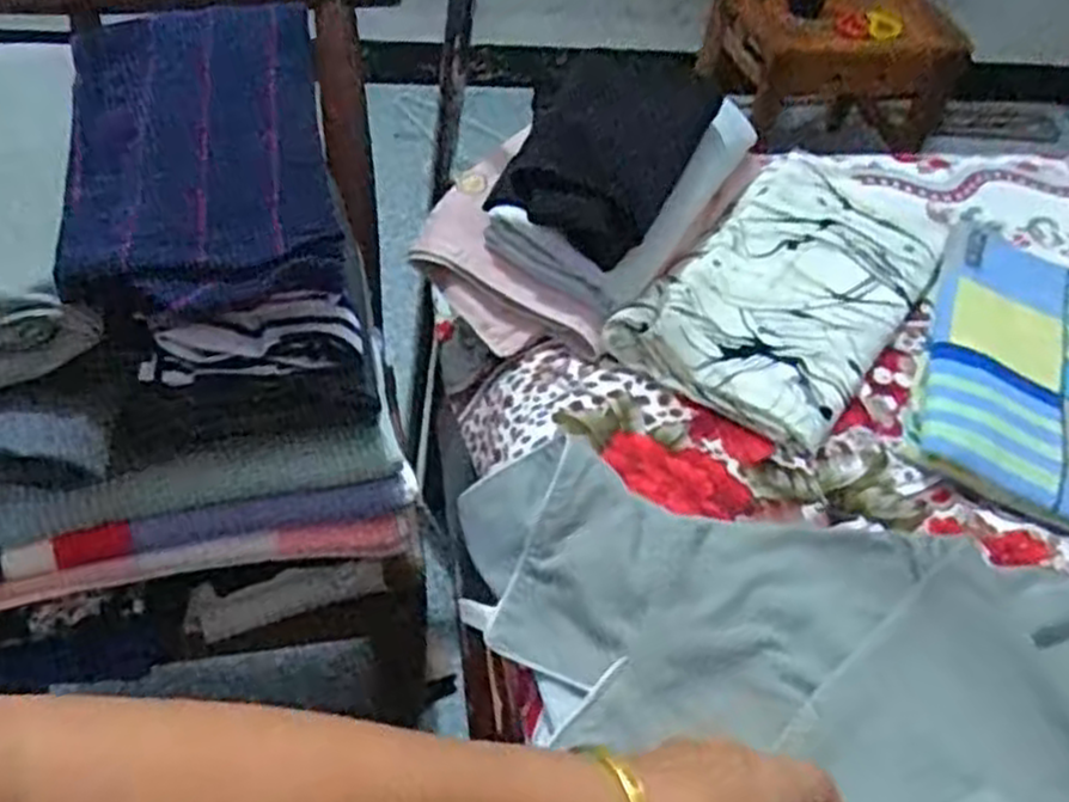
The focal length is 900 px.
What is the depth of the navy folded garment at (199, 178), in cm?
55.5
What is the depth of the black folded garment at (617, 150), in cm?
63.8
